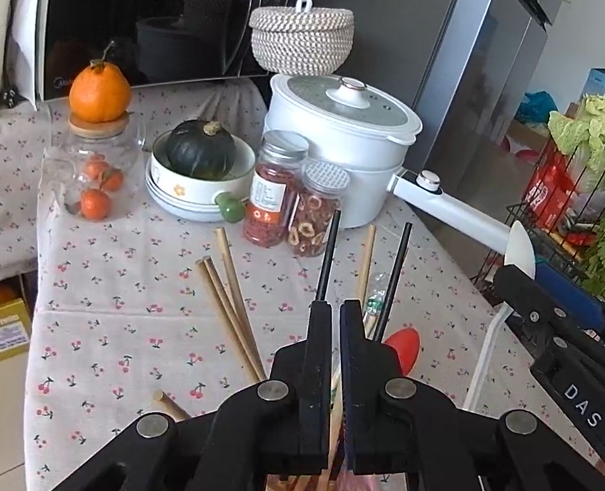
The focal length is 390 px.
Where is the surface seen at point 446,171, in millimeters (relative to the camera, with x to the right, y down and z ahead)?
(369, -188, 939)

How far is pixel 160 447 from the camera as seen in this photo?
0.221 feet

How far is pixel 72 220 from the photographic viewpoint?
455mm

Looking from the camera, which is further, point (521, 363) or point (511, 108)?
point (511, 108)

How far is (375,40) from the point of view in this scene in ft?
2.413

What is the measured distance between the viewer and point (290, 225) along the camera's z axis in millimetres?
527

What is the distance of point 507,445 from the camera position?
2.47 inches

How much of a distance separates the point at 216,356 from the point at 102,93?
1.065 feet

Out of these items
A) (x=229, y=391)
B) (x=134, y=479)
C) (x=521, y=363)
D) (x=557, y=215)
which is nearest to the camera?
(x=134, y=479)

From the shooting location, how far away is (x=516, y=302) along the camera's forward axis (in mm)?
180

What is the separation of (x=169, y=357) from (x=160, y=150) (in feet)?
0.958

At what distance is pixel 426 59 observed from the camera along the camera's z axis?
0.680 m

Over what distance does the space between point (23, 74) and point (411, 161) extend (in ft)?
2.494

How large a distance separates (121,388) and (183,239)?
0.228 m

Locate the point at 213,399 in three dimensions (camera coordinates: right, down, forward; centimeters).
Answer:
(-8.6, 14.7, 34.3)

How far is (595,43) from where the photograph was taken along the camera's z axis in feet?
6.625

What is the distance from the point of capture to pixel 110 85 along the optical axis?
1.289 feet

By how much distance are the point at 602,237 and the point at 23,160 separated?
2.828 ft

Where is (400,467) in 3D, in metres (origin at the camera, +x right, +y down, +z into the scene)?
(0.019, 0.047, 0.070)

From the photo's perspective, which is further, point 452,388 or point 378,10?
point 378,10

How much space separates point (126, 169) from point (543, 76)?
3.096m

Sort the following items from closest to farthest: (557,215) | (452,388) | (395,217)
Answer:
(452,388)
(557,215)
(395,217)

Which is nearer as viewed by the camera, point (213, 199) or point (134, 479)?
point (134, 479)
